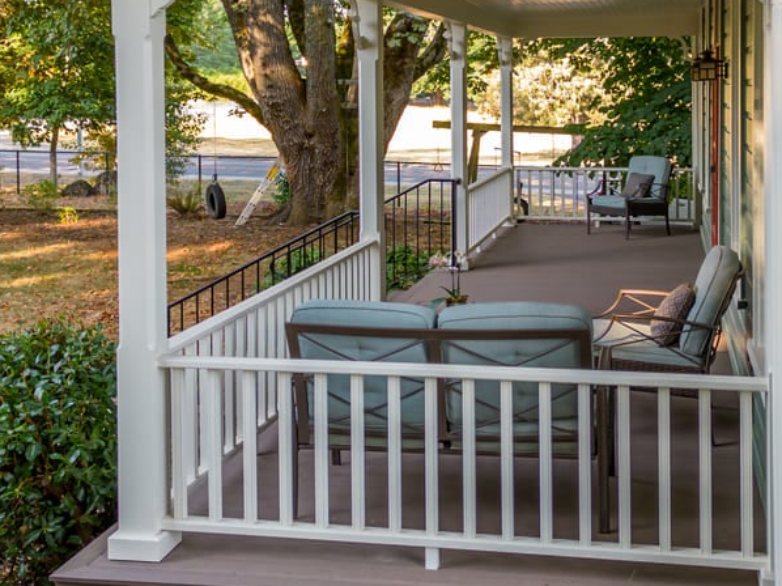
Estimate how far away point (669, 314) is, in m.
5.08
